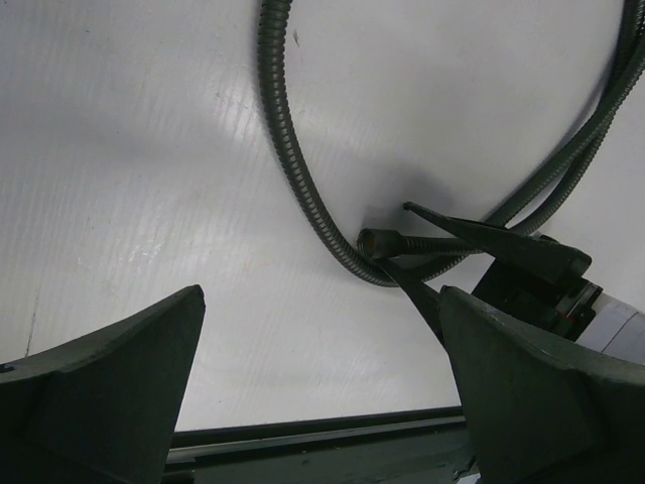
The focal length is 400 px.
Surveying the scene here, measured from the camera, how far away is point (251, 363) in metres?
0.281

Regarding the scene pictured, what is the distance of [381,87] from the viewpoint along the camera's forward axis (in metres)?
0.237

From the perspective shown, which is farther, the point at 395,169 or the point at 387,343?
the point at 387,343

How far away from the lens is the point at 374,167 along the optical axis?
0.259 m

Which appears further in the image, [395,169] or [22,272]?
[395,169]

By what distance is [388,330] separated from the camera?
33.7 centimetres

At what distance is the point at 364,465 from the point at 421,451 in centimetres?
8.5

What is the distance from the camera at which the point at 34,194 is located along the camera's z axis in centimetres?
17.8

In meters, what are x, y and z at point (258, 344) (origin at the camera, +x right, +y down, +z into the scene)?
(-0.047, 0.067, 0.277)

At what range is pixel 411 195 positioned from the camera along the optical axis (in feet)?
0.932

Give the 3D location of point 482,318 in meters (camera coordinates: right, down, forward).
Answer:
(0.043, 0.019, 0.109)

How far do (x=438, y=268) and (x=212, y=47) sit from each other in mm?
226

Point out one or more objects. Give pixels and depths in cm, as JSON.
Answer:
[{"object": "looped hoses", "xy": [291, 151], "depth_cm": 21.8}]

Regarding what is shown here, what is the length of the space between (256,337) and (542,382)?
21.8 cm

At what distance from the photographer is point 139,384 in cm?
9.9

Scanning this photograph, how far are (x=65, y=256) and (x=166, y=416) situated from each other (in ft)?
0.406

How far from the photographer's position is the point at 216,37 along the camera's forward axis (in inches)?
7.30
